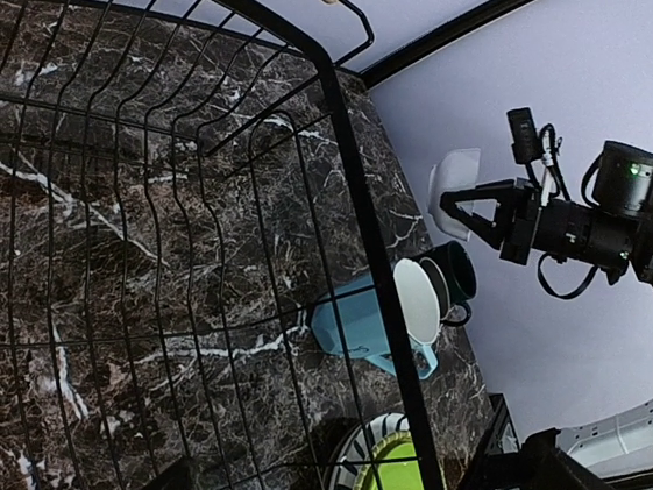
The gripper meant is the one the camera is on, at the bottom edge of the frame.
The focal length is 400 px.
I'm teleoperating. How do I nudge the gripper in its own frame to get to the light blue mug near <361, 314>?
0.005 m left, 0.092 m down, 0.242 m forward
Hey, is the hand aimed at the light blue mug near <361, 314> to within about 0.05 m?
no
